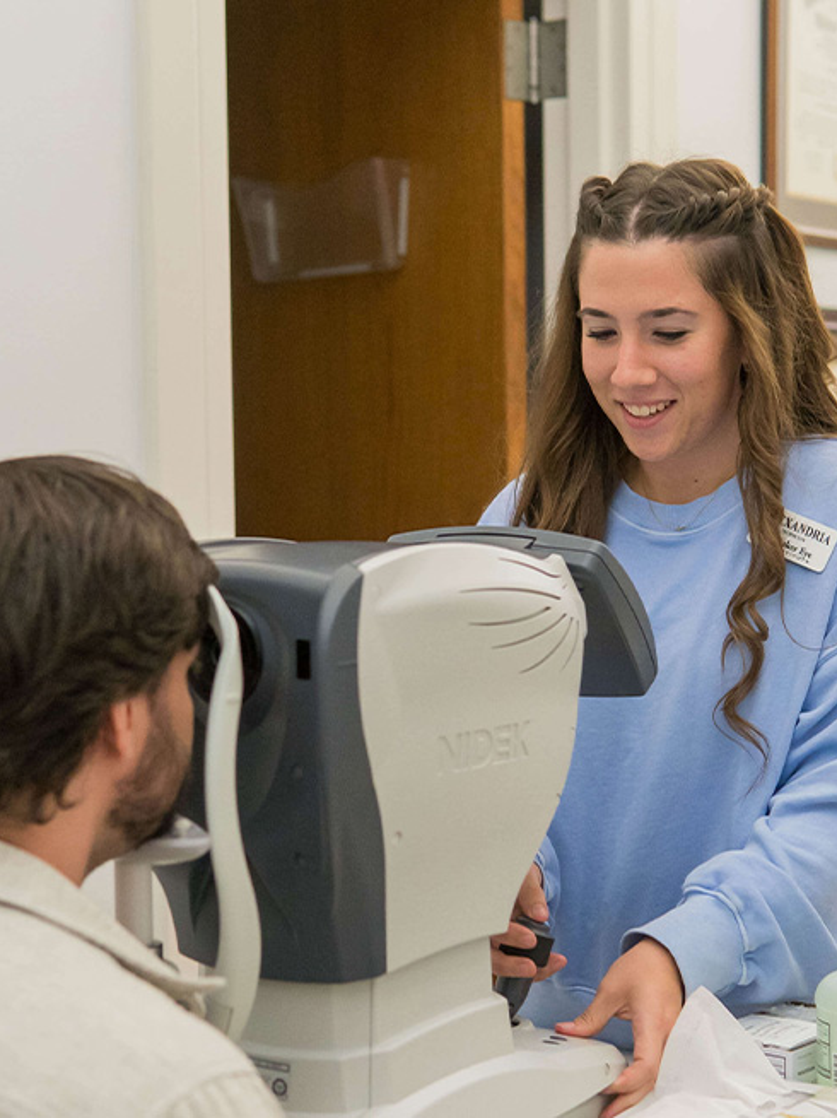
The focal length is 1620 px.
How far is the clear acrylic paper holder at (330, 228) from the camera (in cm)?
253.7
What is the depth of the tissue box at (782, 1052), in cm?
108.1
